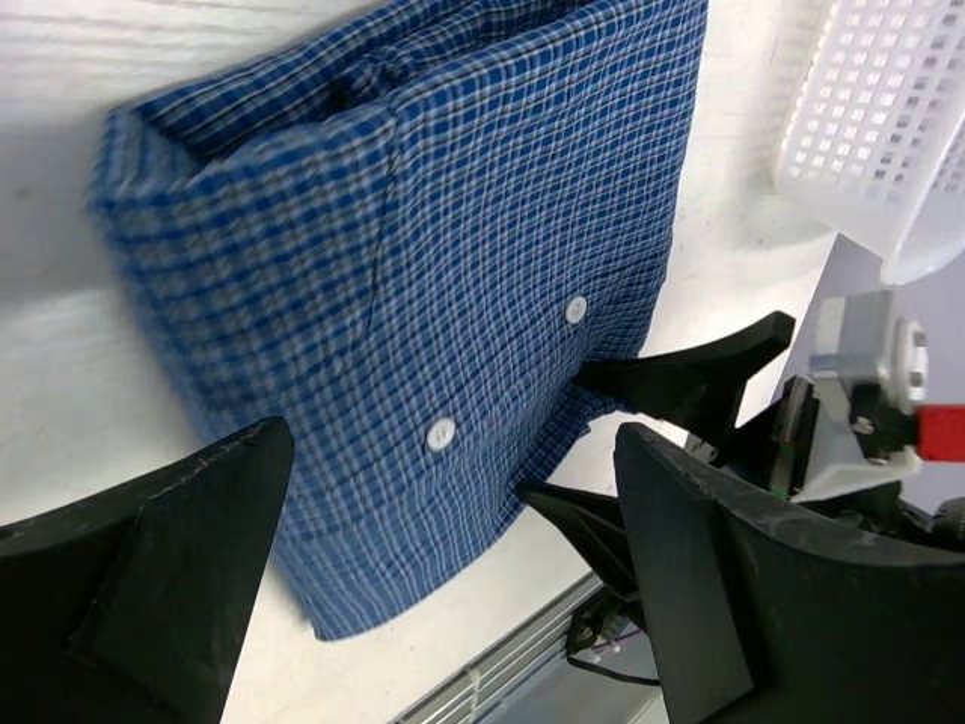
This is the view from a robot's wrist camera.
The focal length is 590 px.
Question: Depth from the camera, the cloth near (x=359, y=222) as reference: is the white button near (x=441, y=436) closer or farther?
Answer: Farther

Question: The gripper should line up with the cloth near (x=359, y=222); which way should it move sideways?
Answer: Left

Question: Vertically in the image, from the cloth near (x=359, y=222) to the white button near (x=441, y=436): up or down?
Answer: Down

